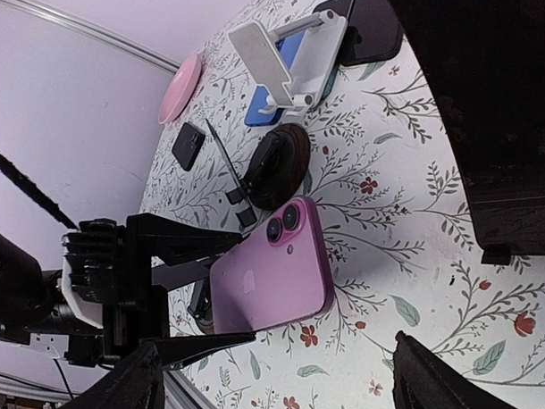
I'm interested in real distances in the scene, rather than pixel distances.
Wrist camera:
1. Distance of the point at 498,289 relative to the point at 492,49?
I'd say 0.12 metres.
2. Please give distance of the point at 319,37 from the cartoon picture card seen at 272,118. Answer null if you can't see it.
null
